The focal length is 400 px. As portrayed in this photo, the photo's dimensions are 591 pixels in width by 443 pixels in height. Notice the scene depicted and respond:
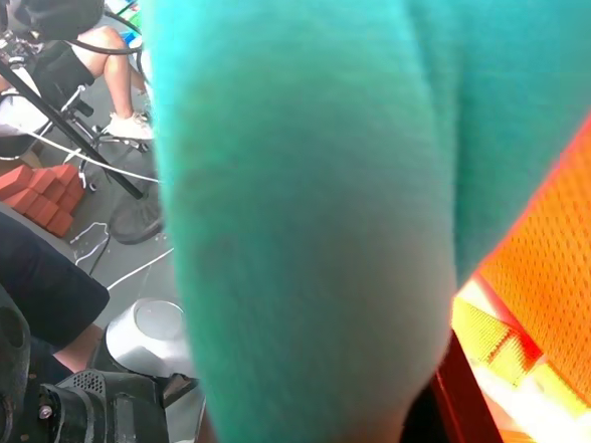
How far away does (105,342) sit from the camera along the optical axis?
1.193ft

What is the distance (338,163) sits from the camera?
5.6cm

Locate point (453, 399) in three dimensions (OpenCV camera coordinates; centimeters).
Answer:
(2.4, 2.7, 6.0)

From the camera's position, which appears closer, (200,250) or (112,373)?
(200,250)

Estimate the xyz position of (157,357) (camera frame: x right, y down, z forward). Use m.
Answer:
(-0.122, 0.120, 0.351)

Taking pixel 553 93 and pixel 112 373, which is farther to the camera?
pixel 112 373

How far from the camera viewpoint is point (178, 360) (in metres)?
0.36

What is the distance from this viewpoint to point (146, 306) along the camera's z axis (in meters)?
0.39

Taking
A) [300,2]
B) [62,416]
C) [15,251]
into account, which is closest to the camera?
[300,2]

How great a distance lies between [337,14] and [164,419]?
330mm

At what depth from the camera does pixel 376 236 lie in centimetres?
5.7

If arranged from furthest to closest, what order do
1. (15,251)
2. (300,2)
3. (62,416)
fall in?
(15,251) > (62,416) > (300,2)

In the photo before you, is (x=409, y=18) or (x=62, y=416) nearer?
(x=409, y=18)

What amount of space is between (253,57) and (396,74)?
0.82 inches

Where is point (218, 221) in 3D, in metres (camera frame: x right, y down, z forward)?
(-0.012, 0.000, 0.062)

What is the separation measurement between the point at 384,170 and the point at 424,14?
0.03 meters

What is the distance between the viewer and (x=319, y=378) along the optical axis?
0.06m

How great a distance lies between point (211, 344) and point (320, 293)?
1.9 centimetres

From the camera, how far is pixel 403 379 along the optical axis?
2.40 inches

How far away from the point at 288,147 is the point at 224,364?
0.03 m

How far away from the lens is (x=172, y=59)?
6.3cm

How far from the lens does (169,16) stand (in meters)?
0.06
